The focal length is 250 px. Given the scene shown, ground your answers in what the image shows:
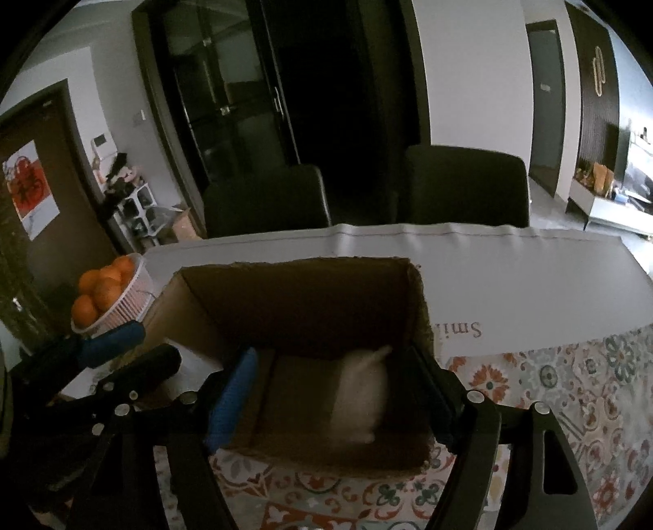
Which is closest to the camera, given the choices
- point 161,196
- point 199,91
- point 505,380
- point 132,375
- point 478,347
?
point 132,375

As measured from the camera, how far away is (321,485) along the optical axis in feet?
0.609

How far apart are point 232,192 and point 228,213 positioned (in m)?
0.057

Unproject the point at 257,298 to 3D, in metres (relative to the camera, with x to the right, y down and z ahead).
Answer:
(-0.068, 0.016, 0.230)

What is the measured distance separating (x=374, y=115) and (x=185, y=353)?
1.367 meters

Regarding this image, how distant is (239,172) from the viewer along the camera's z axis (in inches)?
56.00

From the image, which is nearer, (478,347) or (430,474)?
(430,474)

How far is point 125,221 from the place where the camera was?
1405mm

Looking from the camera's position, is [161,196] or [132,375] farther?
[161,196]

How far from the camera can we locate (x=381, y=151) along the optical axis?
4.147 feet

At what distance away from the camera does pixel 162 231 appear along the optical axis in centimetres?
144.4

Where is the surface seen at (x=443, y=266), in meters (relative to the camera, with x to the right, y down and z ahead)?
(0.182, -0.024, 0.376)

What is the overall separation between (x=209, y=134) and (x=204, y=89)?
314 mm

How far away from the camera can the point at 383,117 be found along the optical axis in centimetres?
112.1

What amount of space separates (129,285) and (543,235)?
852 millimetres

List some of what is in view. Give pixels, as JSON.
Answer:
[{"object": "pale soft-looking packet", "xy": [361, 395]}]

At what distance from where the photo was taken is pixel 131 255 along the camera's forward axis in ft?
1.604

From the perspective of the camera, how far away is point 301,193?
54.9cm
